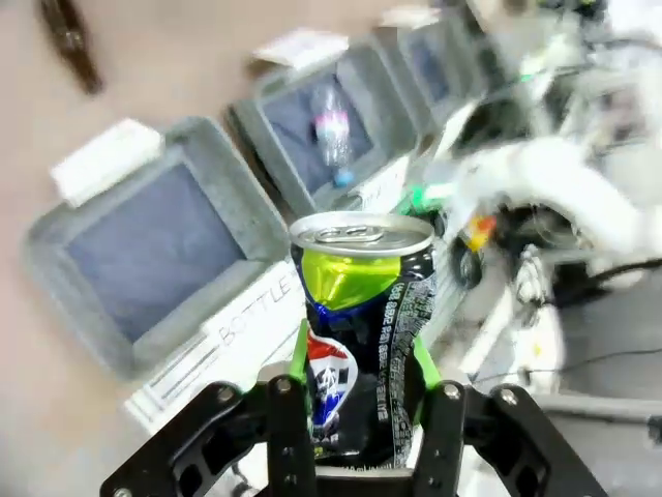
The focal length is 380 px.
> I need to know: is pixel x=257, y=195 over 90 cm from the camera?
no
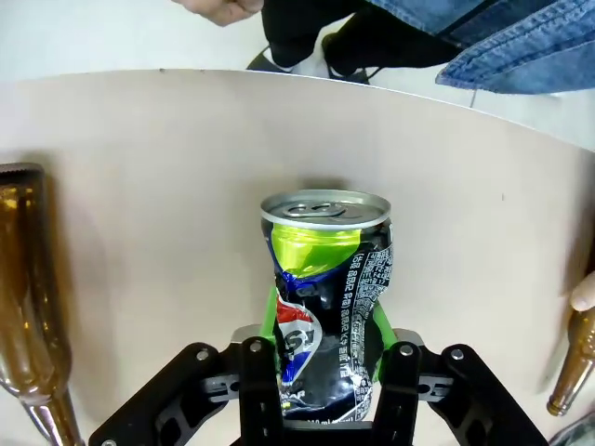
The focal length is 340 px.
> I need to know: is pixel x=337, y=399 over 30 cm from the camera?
no
